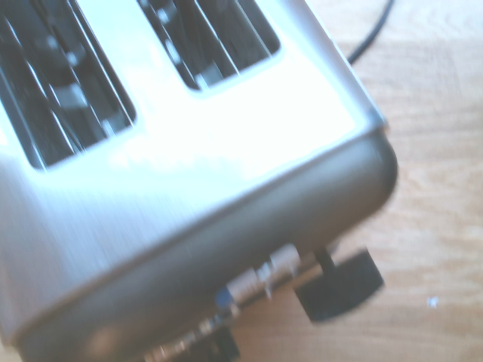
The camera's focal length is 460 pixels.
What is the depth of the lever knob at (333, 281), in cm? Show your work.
True span ≈ 3.5 cm
Edges: (299, 299), (373, 262)
Span in the image = √((373 - 299)² + (299 - 262)²) = 83 px
Depth = focal length · true span / span in the image = 460 · 3.5 / 83 = 19.4 cm
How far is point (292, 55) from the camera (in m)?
0.161
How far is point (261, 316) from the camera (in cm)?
30.2
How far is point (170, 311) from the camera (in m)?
0.146
